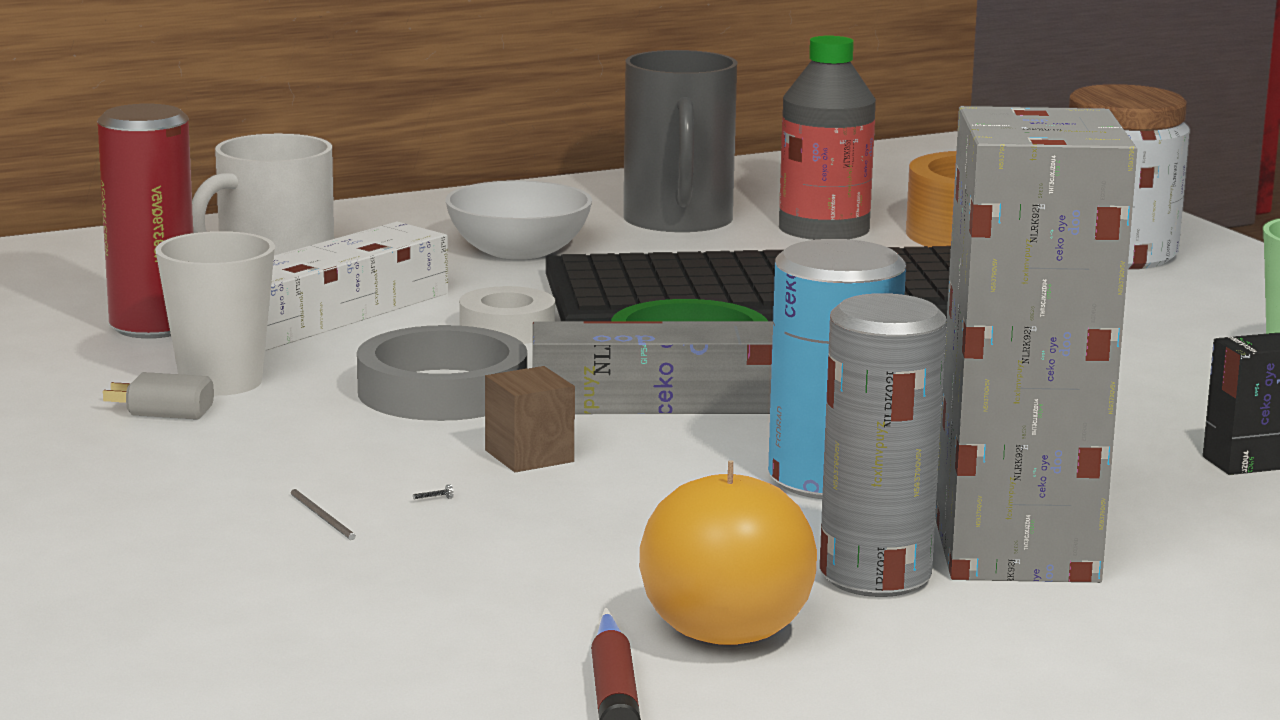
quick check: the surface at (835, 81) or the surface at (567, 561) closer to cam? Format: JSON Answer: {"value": "surface at (567, 561)"}
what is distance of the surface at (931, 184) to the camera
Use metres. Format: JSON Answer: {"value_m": 1.70}
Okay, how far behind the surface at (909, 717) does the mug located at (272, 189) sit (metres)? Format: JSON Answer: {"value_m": 0.55}
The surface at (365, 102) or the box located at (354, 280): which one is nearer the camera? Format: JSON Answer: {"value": "box located at (354, 280)"}
